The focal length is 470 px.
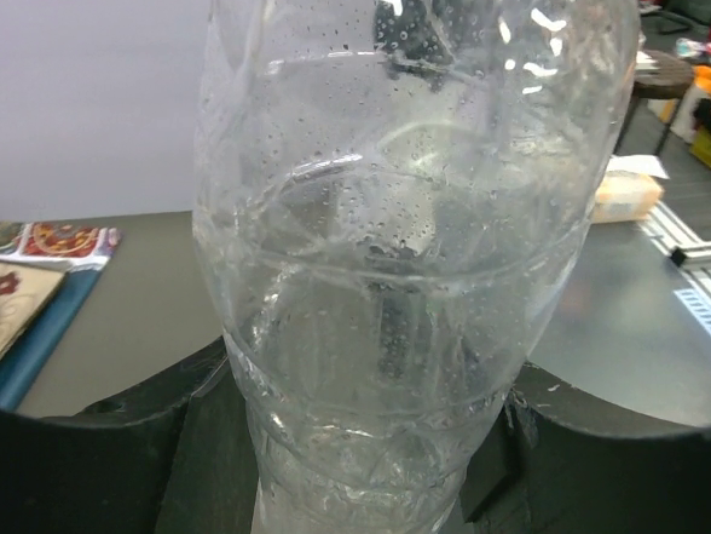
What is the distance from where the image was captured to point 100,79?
65.3 cm

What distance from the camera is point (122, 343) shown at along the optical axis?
23.77 inches

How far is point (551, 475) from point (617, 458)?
17 mm

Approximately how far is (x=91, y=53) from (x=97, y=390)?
44.4 centimetres

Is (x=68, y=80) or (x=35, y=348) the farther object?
(x=68, y=80)

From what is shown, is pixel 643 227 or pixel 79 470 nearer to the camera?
pixel 79 470

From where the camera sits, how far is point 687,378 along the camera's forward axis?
23.59 inches

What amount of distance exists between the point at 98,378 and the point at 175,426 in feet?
1.916

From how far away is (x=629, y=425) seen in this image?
0.063 m

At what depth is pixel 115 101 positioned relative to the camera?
678 mm

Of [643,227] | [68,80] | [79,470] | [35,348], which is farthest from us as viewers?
[643,227]

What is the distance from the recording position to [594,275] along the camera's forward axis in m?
0.726

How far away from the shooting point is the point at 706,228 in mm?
2015

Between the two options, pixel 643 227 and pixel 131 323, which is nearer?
pixel 131 323

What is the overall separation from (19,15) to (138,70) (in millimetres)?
144

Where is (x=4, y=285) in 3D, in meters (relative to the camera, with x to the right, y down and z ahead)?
(-0.482, 0.025, 0.641)

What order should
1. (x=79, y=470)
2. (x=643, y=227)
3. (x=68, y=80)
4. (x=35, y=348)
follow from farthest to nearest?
(x=643, y=227) → (x=68, y=80) → (x=35, y=348) → (x=79, y=470)

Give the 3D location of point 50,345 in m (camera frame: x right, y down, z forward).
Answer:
(-0.384, 0.099, 0.588)

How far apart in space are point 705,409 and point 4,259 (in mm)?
967

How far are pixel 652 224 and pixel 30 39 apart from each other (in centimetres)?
99.7

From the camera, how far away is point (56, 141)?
27.70 inches

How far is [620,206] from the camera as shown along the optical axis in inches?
31.10

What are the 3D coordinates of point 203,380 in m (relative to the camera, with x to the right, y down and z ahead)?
(-0.029, 0.021, 0.089)
